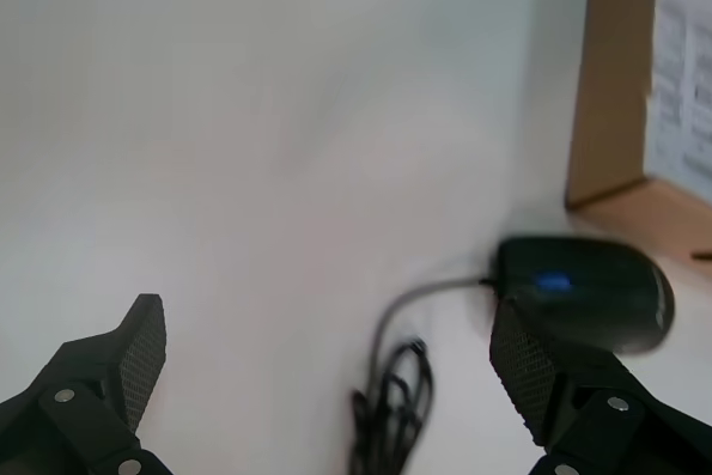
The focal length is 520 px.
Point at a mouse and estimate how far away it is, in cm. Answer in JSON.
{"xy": [590, 286], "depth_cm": 26.4}
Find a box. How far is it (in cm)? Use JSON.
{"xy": [626, 200], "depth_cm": 27.9}
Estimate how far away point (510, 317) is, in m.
0.14
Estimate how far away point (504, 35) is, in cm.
31.7
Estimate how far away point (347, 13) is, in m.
0.29
